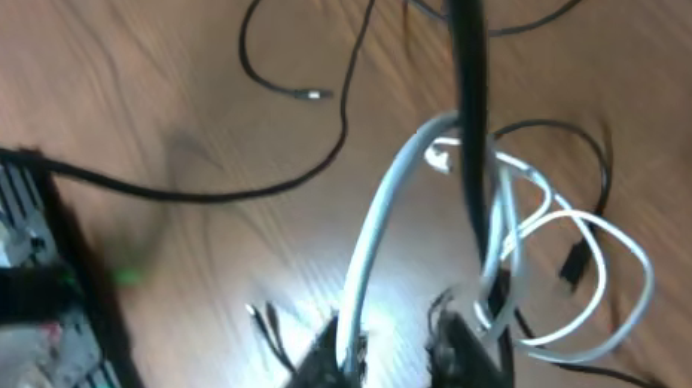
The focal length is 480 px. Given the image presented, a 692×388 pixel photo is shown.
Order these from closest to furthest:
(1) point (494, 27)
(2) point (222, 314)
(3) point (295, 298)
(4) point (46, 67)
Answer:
1. (1) point (494, 27)
2. (3) point (295, 298)
3. (2) point (222, 314)
4. (4) point (46, 67)

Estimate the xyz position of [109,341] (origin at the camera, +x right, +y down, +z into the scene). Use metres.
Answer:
(-0.244, 0.153, 0.524)

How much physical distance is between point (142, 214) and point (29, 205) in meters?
0.154

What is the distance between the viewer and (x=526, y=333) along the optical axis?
36.0cm

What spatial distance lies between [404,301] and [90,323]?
1.094 feet

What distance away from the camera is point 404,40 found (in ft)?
1.456

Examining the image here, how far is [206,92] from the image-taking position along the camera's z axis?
53.7 cm

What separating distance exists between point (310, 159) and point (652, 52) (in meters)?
0.304

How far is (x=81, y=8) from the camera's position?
65.4 cm

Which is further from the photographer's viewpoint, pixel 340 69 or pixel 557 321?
pixel 340 69

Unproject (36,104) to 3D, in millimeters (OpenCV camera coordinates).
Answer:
(-400, -116, 659)

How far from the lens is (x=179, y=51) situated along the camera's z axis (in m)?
0.565

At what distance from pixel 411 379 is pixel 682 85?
12.23 inches

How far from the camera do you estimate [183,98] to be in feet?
1.804

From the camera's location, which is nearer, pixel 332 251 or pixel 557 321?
pixel 557 321

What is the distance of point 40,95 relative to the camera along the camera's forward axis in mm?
659

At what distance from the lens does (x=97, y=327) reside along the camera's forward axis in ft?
1.718

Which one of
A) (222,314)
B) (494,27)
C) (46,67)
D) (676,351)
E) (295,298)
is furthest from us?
(46,67)

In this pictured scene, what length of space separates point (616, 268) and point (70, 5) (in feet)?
2.355

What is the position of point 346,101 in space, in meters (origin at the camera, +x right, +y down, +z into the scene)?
(0.001, -0.088, 0.460)

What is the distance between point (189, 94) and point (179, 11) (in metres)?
0.109

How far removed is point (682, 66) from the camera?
33.9cm

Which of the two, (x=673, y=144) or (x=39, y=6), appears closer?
(x=673, y=144)
